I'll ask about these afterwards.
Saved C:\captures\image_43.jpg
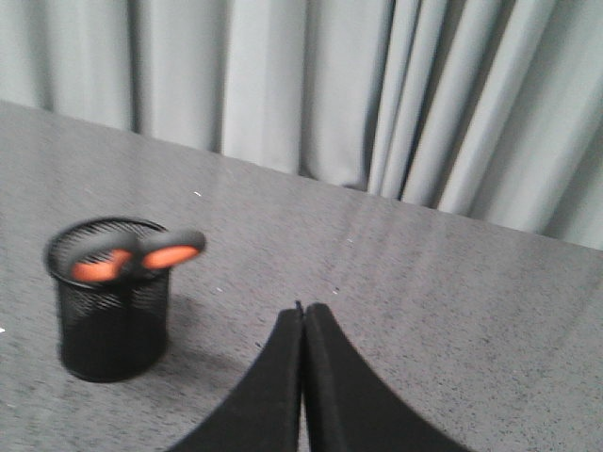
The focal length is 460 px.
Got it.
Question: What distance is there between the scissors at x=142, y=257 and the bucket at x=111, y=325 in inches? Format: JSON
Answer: {"value_in": 3.4}

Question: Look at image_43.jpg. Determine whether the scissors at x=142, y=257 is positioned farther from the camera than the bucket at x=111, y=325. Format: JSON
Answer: {"value": false}

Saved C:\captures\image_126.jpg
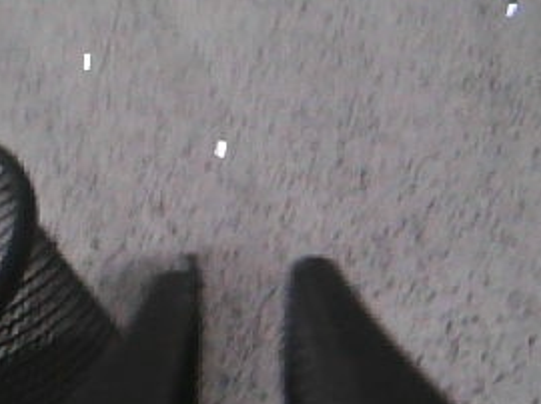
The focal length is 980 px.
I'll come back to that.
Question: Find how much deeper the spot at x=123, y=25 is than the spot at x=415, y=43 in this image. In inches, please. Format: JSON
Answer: {"value_in": 3.2}

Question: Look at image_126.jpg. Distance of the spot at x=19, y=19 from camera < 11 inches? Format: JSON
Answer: {"value": false}

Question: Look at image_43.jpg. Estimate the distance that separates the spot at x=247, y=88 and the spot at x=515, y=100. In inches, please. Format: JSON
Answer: {"value_in": 15.2}

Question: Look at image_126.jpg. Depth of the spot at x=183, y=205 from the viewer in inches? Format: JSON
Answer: {"value_in": 14.2}

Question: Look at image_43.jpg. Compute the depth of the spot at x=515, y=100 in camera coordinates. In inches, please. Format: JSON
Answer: {"value_in": 26.0}

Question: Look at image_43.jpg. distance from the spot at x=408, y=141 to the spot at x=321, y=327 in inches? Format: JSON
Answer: {"value_in": 24.4}

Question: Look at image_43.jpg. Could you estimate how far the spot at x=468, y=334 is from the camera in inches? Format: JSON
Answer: {"value_in": 18.5}

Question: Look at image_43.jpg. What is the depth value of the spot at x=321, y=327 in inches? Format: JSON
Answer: {"value_in": 3.9}

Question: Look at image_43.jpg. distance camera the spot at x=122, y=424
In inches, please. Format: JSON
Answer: {"value_in": 12.8}

